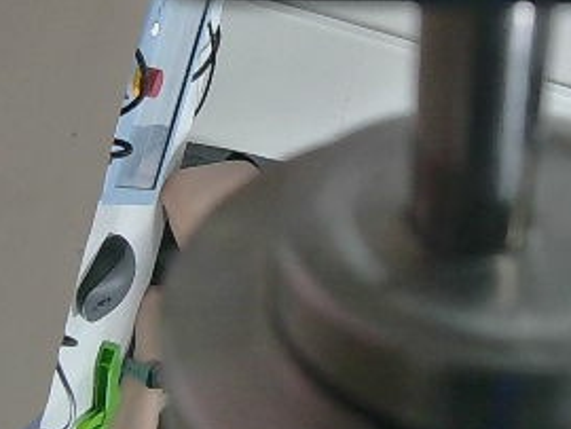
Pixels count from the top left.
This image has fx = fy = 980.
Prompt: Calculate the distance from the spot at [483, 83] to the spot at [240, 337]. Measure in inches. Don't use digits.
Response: Two inches

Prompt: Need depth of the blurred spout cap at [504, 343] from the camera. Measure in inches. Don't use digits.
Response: Four inches

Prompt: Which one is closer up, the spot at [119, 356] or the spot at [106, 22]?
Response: The spot at [106, 22]

